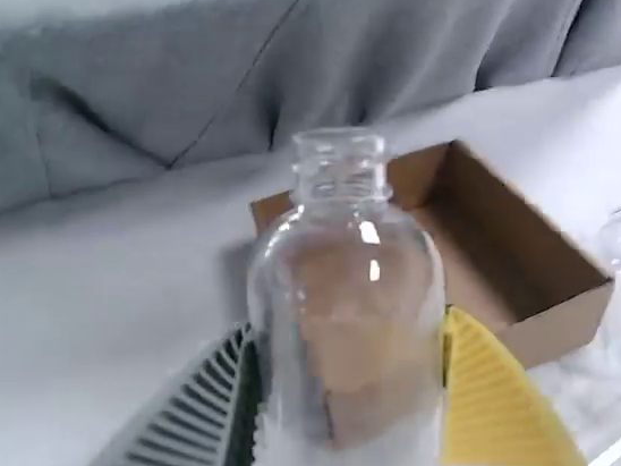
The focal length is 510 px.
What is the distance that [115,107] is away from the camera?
0.38 m

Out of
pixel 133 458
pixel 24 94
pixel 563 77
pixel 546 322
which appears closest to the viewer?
pixel 133 458

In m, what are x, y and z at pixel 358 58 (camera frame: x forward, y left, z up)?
(0.392, -0.037, 0.134)

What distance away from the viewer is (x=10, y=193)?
44.2 centimetres

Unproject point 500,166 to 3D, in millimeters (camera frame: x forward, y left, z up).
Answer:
(420, -157, 55)

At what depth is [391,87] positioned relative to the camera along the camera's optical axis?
0.44 m

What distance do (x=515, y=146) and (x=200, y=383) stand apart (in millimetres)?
403

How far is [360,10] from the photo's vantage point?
351 mm

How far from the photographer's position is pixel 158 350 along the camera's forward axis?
33.2 centimetres

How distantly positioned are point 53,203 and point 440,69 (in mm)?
365

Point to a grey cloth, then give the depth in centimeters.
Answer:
[304,61], 37.3 centimeters

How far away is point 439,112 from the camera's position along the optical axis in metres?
0.49

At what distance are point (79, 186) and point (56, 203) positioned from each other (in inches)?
1.34

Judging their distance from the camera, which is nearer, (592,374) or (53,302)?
(592,374)

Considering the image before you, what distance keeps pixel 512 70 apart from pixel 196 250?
0.33 m

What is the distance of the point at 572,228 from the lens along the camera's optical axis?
1.174ft

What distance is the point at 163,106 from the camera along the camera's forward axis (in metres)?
0.39

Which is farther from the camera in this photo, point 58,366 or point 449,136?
point 449,136
